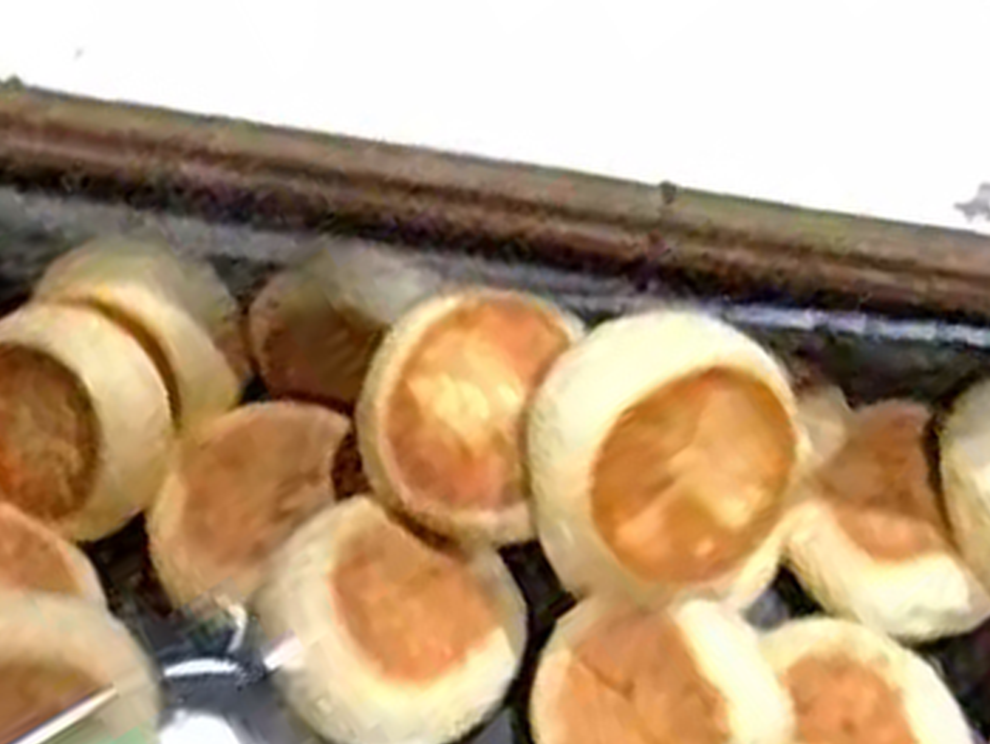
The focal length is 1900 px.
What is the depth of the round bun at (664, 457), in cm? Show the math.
Edges: (664, 308), (664, 601)
Actual span ≈ 10.2 cm
Apparent span = 601 - 308 = 293 px
Depth = focal length × actual span / apparent span = 1900 × 10.2 / 293 = 66.1 cm
